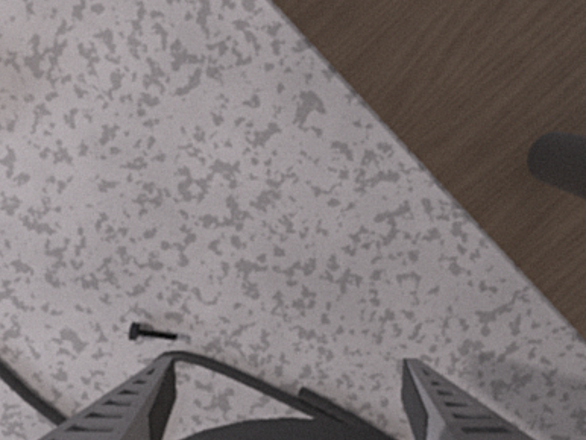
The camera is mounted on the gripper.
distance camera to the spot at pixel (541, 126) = 901 mm
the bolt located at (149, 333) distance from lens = 279 mm
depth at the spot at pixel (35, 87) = 256 mm
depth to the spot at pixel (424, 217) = 267 mm
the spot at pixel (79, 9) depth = 247 mm
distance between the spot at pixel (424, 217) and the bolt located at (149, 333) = 153 mm
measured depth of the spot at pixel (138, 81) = 254 mm
